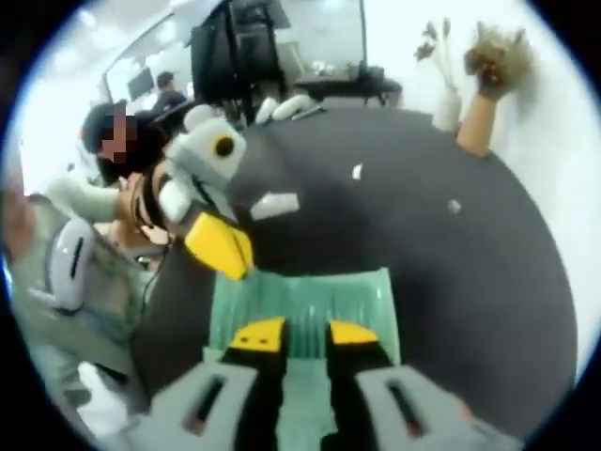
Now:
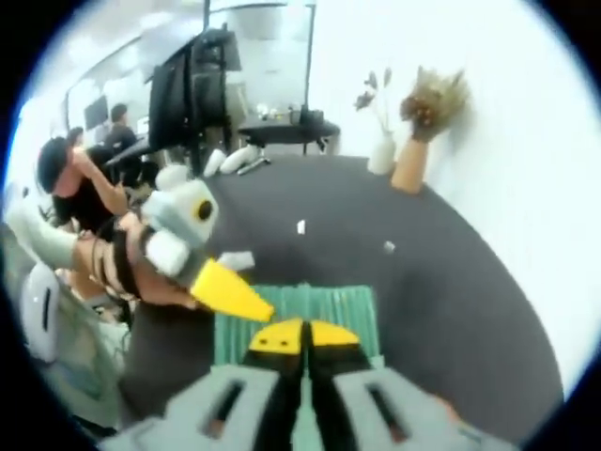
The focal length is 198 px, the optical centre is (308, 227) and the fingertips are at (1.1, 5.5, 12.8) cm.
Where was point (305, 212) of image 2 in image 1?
[362, 159]
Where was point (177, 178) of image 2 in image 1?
[199, 117]
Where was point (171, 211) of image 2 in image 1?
[187, 150]
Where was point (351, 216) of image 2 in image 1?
[413, 168]
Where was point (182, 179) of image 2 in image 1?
[204, 117]
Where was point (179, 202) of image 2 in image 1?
[197, 140]
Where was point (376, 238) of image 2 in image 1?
[436, 196]
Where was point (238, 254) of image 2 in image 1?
[282, 196]
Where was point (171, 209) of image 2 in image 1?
[187, 148]
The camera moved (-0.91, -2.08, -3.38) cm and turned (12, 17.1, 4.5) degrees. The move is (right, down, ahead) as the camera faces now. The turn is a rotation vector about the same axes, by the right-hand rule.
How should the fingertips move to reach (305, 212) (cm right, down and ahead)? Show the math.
Same point in image 1: (362, 159)
Lens distortion: small
Without the rotation = (362, 159) rotated by (-12, -17.1, -4.5) degrees = (297, 203)
Shift in y = 203 − 212 = -9 px, too small to triangulate
Depth by eye ≈ 36.5 cm
Right of the camera ≈ -0.5 cm
Down from the camera ≈ -2.6 cm
Offset = (right, down, depth) − fingertips = (-0.5, -2.6, 36.5) − (1.1, 5.5, 12.8) = (-1.6, -8.1, 23.7) cm
If I closed now, would that point be between the fingertips? no
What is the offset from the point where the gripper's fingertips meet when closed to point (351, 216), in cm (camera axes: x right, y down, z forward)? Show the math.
Same point in image 1: (413, 168)
Lens distortion: too large to triangulate
Depth by eye ≈ 36.4 cm
Right of the camera ≈ 8.1 cm
Down from the camera ≈ -2.0 cm
Offset = (right, down, depth) − fingertips = (8.1, -2.0, 36.4) − (1.1, 5.5, 12.8) = (7.0, -7.5, 23.6) cm
If I closed now, would that point be between the fingertips? no
